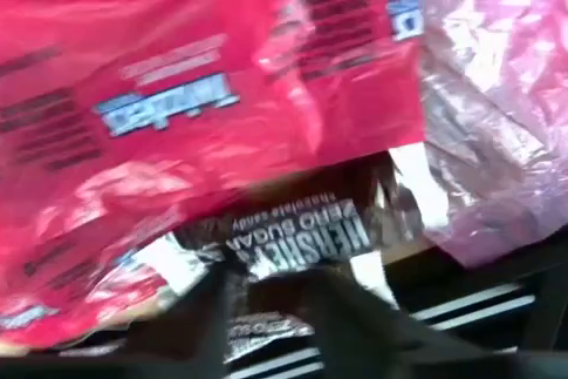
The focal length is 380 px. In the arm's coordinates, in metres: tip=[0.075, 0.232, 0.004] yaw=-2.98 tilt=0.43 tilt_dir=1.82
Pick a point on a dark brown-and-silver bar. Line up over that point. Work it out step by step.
Dark brown-and-silver bar: at (292, 239)
Where the gripper would land: (275, 276)
Offset right in the image ≈ 0.003 m
Offset up in the image ≈ 0.018 m
Image right, in the arm's axes = (cos(yaw), sin(yaw)) = (cos(-2.98), sin(-2.98)) = (-0.987, -0.161)
Image up, in the arm's axes = (-sin(yaw), cos(yaw)) = (0.161, -0.987)
Move = offset right × image right + offset up × image up = 0.003 × (-0.987, -0.161) + 0.018 × (0.161, -0.987) = (0.000, -0.018) m
Target = tip + move = (0.075, 0.232) + (0.000, -0.018) = (0.075, 0.214) m
Distance to move = √(0.000² + (-0.018)²) = 0.018 m
Lined up to begin with (within 0.02 m)? 0.018 < 0.02, so yes
